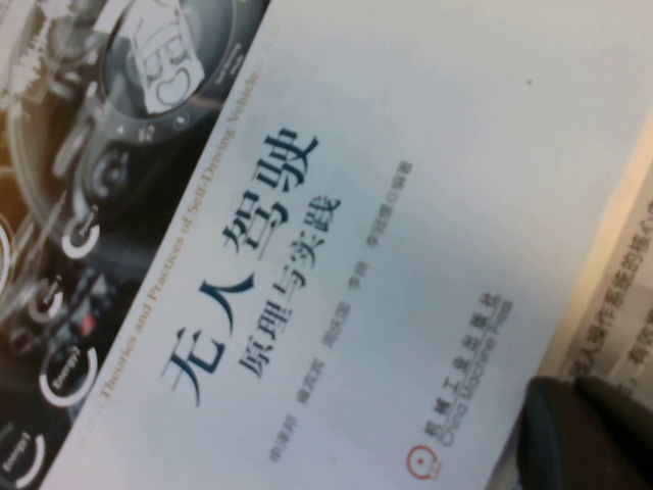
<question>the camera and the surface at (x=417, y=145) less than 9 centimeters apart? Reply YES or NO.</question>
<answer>NO.</answer>
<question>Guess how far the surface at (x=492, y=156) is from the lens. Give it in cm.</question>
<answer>The surface at (x=492, y=156) sits about 13.3 centimeters away.</answer>
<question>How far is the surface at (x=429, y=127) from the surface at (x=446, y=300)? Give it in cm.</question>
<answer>It comes to 4.0 centimeters.</answer>
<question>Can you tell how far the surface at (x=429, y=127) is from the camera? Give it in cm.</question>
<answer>Roughly 14.0 centimeters.</answer>
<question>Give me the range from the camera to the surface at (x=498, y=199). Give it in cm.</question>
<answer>Close to 13.1 centimeters.</answer>
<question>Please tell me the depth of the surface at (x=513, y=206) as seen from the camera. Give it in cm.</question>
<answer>Approximately 13.0 centimeters.</answer>
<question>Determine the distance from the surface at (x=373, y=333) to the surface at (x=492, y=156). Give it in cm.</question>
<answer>~4.6 centimeters</answer>
